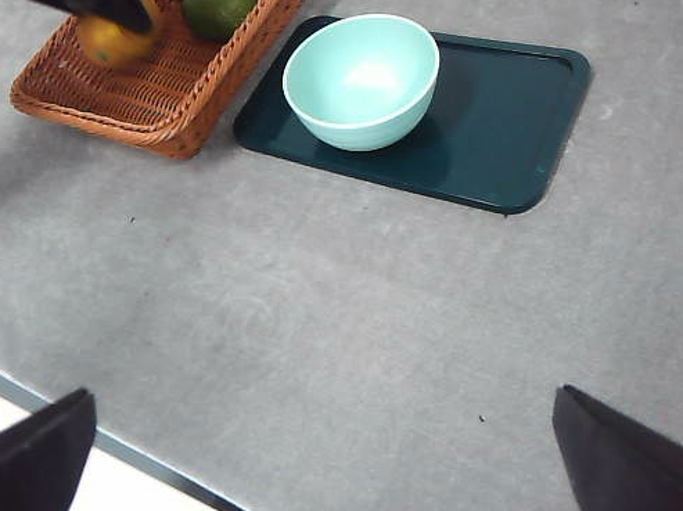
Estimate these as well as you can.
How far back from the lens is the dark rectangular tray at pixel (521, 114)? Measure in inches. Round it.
19 in
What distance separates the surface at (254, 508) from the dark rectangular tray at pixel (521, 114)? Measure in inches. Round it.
14 in
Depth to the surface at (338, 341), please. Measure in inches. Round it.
17 in
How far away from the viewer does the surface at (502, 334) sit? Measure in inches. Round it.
16 in
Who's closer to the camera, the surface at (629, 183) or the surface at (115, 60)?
the surface at (629, 183)
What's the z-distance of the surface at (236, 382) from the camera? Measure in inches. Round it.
17 in
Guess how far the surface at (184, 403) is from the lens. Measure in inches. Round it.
17 in
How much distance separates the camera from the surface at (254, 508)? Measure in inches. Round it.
15 in
